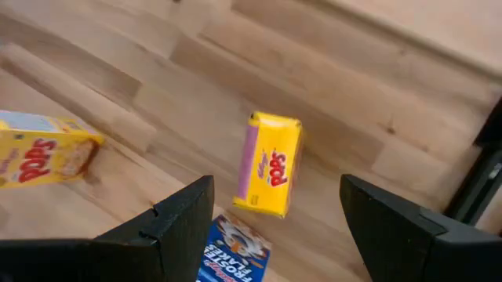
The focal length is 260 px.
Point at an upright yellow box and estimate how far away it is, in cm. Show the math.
Pixel: (270, 164)
Opposite edges: (259, 212), (278, 115)
Span in pixels = sqrt((278 - 259)**2 + (212 - 115)**2) = 99 px
Real span ~ 7.3 cm
Distance from the camera = focal length * real span / span in pixels = 260 * 7.3 / 99 = 19.2 cm
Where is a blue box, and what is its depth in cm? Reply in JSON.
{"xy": [238, 254], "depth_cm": 24.6}
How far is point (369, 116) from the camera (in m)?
0.292
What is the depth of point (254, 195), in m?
0.186
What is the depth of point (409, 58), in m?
0.285
